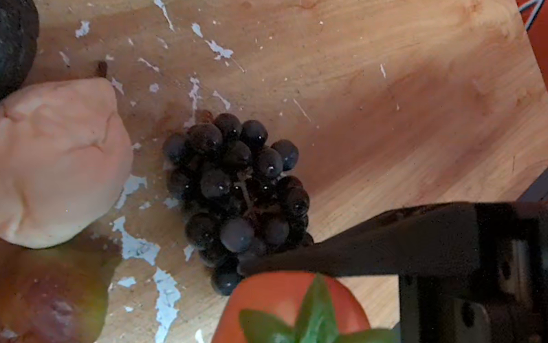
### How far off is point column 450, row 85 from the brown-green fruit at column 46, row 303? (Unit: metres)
0.410 m.

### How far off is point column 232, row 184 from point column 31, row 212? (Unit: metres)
0.107 m.

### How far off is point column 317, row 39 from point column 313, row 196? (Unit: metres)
0.121 m.

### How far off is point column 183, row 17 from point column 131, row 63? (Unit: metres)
0.049 m.

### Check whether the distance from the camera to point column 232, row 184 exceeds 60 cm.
No.

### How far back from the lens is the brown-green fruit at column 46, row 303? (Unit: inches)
7.8 in.

